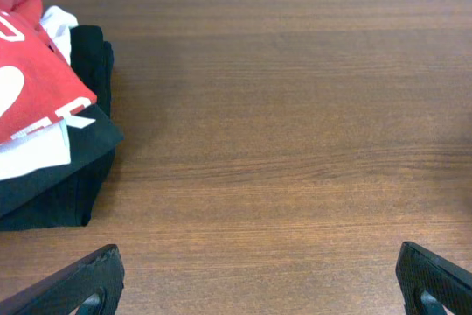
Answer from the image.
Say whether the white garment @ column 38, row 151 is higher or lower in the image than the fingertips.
Higher.
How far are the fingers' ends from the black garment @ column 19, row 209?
32.1 centimeters.
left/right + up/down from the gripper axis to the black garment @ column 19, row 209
Left: 25.3 centimeters, then down: 10.5 centimeters.
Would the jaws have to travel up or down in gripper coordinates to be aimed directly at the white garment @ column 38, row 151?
Down.
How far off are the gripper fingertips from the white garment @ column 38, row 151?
27.8 centimeters.
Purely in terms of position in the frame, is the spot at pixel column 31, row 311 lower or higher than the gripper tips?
Lower.
